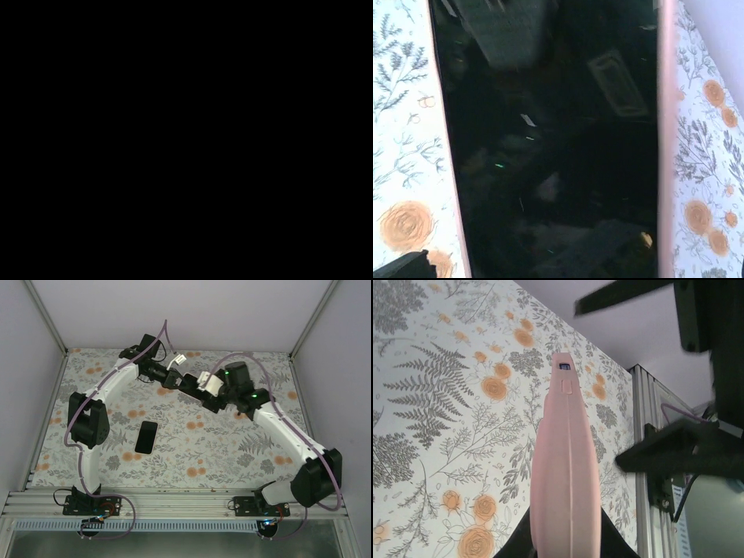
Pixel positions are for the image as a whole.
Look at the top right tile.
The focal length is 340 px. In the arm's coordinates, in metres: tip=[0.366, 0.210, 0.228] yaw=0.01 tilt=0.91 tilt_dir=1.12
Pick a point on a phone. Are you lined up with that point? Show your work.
Phone: pixel (552, 130)
Spot straight below the gripper: (469, 267)
Offset right in the image ≈ -0.016 m (as if seen from straight overhead; perspective puts the point's pixel right of the landing spot)
Offset up in the image ≈ 0.039 m
Image right, in the arm's axes = (cos(yaw), sin(yaw)) = (cos(0.01), sin(0.01)) = (1.000, 0.010)
Image up, in the arm's axes = (-sin(yaw), cos(yaw)) = (-0.010, 1.000)
Move = offset right · image right + offset up · image up = -0.016 · (1.000, 0.010) + 0.039 · (-0.010, 1.000) = (-0.016, 0.039) m
New position = tip + move = (0.366, 0.210) + (-0.016, 0.039) = (0.350, 0.249) m
Length of the move = √((-0.016)² + 0.039²) = 0.042 m
Lined up (within 0.02 m)? 0.042 ≥ 0.02, so no
